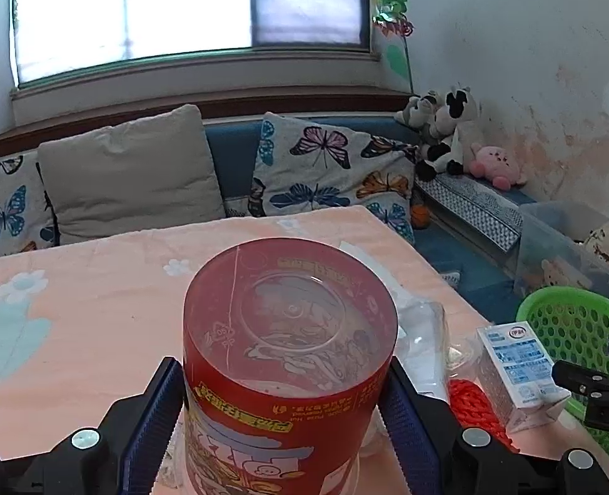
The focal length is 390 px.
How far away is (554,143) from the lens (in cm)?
103.5

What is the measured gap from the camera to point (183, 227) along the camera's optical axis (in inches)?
25.27

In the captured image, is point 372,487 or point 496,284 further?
point 496,284

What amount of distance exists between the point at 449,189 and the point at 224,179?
806 mm

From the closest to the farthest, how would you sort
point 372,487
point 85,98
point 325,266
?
point 325,266 < point 372,487 < point 85,98

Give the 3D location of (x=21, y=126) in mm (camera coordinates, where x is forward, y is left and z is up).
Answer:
(1515, 1436, 651)

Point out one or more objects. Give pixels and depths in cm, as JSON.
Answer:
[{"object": "pink-covered table", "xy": [79, 341], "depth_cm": 37.9}, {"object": "upside-down red noodle cup", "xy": [288, 385], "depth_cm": 7.8}]

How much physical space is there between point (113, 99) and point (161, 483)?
1957mm

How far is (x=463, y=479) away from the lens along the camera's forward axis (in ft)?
0.21

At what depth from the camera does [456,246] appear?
1.24 m

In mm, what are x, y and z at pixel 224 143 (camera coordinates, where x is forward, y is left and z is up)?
(1291, 276, 364)

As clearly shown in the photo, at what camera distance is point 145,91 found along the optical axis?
174.7 cm

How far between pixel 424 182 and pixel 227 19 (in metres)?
1.37

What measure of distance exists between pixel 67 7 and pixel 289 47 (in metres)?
1.27

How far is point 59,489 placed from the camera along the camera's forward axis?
0.05 m

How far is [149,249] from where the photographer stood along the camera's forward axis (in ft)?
1.89

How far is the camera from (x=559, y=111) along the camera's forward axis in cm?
98.0

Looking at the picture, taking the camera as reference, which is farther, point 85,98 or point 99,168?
point 85,98
